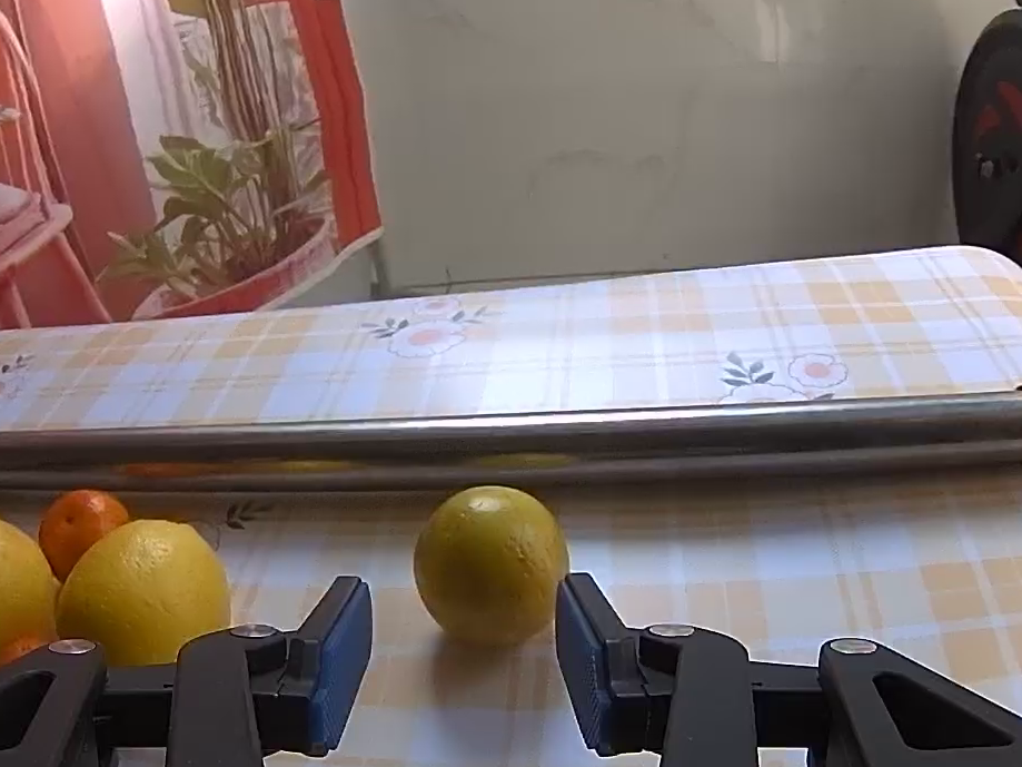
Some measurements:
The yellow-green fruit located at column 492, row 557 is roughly 4.5 cm across.
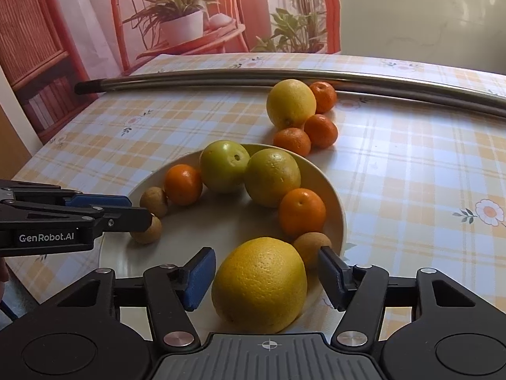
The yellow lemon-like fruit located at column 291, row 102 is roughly 5.6 cm across.
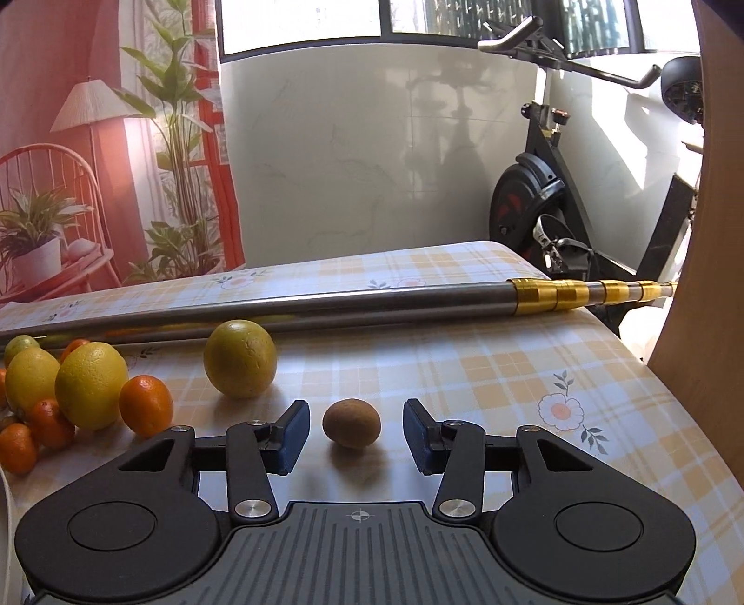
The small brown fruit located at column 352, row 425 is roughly 2.8 cm across.
